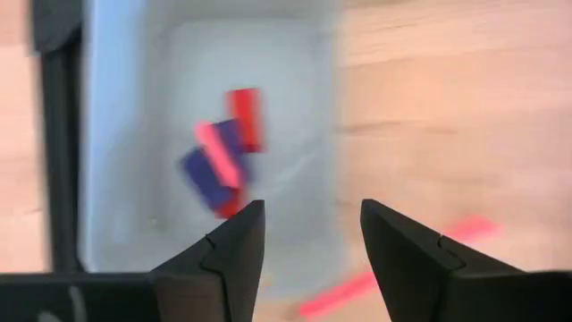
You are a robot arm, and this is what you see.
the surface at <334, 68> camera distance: 8.8 inches
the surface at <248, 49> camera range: 8.9 inches
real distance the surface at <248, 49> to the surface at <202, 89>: 1.9 inches
